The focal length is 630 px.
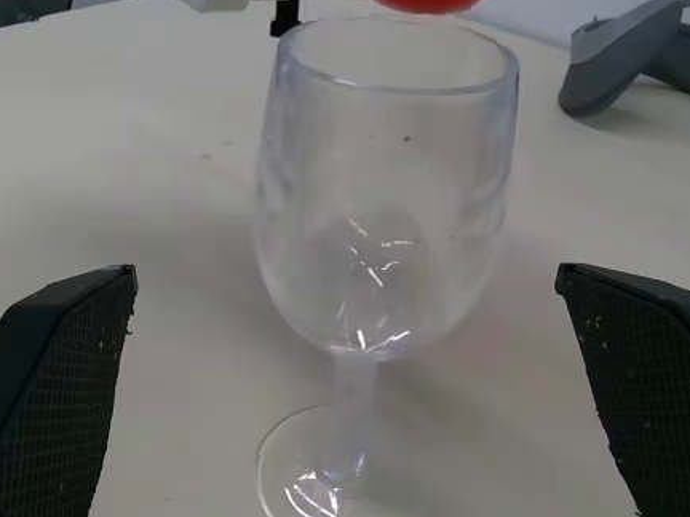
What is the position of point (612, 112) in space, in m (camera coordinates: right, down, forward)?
(0.227, -0.126, 0.556)

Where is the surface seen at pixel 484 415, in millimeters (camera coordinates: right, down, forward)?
(60, 69, 288)

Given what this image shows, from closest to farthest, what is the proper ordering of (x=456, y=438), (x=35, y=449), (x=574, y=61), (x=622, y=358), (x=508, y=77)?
(x=35, y=449), (x=622, y=358), (x=508, y=77), (x=456, y=438), (x=574, y=61)

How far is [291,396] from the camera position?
0.942ft

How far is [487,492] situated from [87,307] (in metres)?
0.221

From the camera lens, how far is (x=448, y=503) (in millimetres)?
256

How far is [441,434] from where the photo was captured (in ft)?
0.917

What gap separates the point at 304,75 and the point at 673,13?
1.443ft

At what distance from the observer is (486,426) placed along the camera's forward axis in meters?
0.284

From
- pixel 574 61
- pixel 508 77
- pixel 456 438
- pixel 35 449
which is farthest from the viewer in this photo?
pixel 574 61

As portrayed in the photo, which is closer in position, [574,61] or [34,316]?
[34,316]

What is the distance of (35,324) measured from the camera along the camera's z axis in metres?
0.070

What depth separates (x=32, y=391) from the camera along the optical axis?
2.46 inches

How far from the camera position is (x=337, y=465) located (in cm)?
26.3

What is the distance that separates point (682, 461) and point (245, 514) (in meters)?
0.196

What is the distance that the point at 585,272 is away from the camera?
0.332ft

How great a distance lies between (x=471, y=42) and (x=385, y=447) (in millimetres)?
174

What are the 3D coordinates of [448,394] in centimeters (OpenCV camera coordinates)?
(4.6, 6.1, 29.5)

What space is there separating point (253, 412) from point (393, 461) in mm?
63

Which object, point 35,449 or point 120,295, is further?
point 120,295

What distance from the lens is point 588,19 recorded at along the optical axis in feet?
2.142

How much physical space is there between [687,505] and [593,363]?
2.5 centimetres
